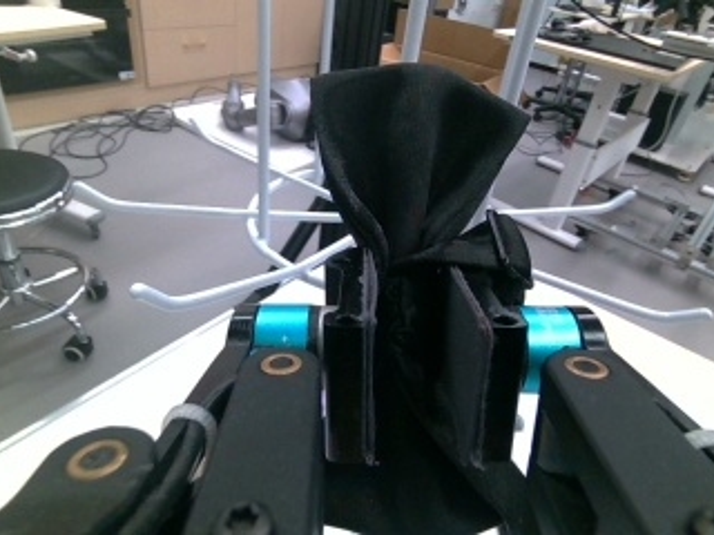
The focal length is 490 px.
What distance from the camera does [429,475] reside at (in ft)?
0.282

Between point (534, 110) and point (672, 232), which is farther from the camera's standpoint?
point (534, 110)

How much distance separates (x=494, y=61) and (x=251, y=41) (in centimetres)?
155.2

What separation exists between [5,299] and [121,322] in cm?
25.5

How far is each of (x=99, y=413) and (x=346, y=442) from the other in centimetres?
33.5

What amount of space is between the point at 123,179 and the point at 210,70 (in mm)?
1118

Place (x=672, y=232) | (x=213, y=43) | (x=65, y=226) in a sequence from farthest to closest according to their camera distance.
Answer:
(x=213, y=43), (x=672, y=232), (x=65, y=226)

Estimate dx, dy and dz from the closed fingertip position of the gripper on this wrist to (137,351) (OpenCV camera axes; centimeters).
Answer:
(-54.8, 19.8, 107.0)

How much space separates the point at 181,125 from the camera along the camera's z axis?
236.8 cm

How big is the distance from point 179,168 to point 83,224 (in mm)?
574

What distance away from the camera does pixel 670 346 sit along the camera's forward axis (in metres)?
0.502

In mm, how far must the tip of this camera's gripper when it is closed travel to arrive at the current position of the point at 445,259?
27

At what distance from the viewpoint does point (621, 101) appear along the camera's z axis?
2.519 m

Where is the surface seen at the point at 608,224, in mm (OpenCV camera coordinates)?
(1012, -176, 1946)

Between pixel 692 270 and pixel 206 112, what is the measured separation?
7.500 ft

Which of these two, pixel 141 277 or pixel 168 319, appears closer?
pixel 168 319

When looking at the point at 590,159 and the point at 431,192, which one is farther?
the point at 590,159

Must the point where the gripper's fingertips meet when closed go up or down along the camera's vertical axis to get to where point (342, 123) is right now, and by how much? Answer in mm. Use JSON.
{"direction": "up", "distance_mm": 34}

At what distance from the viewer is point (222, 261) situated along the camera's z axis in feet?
5.039

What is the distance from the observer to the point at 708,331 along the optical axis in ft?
5.157

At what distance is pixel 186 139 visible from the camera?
2.250 meters

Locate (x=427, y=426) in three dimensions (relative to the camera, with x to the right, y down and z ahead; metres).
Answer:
(0.013, 0.029, 0.089)

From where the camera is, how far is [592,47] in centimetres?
162.4

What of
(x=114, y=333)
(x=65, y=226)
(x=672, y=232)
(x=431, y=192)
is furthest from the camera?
(x=672, y=232)

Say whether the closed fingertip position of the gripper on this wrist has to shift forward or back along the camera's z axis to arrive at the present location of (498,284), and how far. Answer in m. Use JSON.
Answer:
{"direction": "back", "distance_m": 0.023}

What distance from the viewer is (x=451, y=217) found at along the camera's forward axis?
92mm

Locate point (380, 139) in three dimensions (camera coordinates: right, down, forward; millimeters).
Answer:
(4, -23, 88)
